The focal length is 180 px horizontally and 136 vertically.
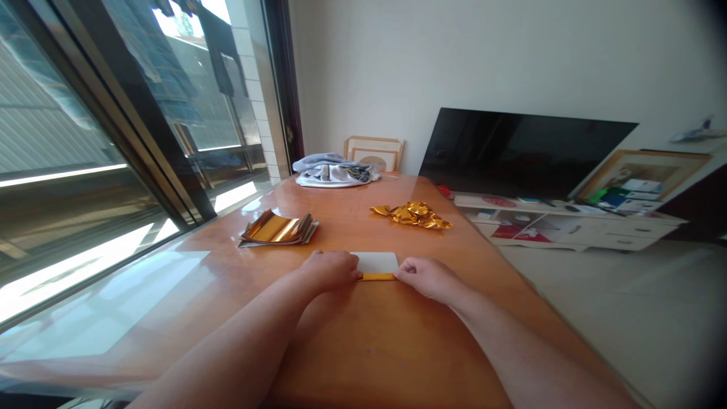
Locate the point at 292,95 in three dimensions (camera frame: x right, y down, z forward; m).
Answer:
(-0.460, -0.960, 1.150)

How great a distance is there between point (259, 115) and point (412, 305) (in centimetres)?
160.6

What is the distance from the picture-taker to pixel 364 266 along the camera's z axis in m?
0.38

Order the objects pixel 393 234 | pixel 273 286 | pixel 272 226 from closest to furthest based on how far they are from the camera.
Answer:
pixel 273 286 < pixel 272 226 < pixel 393 234

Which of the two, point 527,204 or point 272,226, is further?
point 527,204

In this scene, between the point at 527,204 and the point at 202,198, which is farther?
the point at 527,204

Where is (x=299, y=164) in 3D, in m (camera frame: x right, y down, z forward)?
(-0.359, -0.325, 0.985)

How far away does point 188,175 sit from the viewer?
0.64 meters

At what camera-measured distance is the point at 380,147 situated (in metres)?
1.55

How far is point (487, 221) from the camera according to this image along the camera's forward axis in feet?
4.99

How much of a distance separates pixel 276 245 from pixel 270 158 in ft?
4.28

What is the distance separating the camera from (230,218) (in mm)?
554

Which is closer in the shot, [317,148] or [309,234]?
[309,234]

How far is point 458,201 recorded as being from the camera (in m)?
1.42

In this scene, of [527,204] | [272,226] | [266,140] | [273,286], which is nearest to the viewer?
[273,286]

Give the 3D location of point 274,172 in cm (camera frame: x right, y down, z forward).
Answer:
(-76.6, -41.2, 152.4)

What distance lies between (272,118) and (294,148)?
26.1 centimetres

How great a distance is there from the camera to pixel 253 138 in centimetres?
283.5

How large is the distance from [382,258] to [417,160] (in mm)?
1270

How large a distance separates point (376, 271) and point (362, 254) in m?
0.06

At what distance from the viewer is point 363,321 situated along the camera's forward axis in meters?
0.28

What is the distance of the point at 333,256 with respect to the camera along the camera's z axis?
31.2 centimetres

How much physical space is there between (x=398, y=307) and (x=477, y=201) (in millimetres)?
1445
